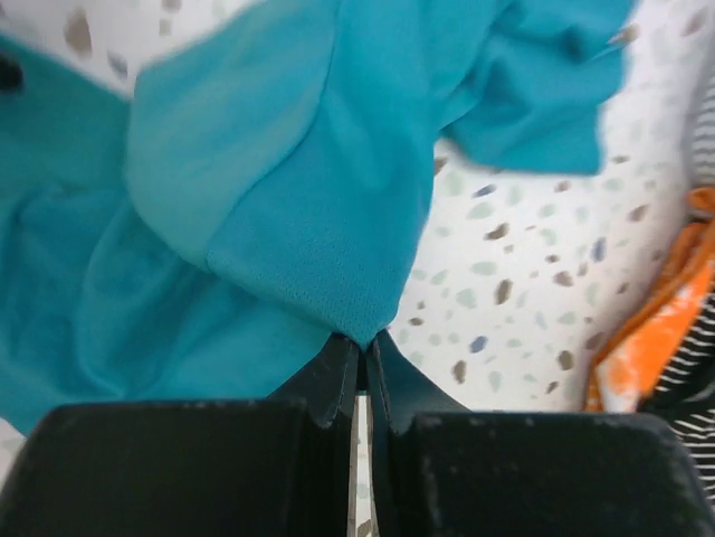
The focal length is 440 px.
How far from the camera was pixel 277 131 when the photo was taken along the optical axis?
195 mm

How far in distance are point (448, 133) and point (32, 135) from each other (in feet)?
0.777

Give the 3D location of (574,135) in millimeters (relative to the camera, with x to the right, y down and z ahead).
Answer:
(154, -103, 322)

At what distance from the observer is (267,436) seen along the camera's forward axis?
0.033 meters

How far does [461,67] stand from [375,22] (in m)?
0.069

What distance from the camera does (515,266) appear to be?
0.341 metres

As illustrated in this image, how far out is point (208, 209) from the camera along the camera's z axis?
177 millimetres

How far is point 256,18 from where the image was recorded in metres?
0.222

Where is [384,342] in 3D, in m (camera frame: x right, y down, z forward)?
(0.005, 0.018, 0.118)

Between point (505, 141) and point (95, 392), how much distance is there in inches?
11.07

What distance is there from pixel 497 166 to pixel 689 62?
22.6 centimetres

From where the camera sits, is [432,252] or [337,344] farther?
[432,252]

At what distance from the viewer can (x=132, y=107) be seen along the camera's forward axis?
21.8 centimetres

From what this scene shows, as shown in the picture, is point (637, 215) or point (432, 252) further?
point (637, 215)

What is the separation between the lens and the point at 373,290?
0.503 feet

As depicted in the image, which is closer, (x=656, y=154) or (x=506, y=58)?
(x=506, y=58)

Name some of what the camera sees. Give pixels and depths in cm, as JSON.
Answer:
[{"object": "teal cloth", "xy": [292, 190], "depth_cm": 18.3}]

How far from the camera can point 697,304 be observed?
345mm
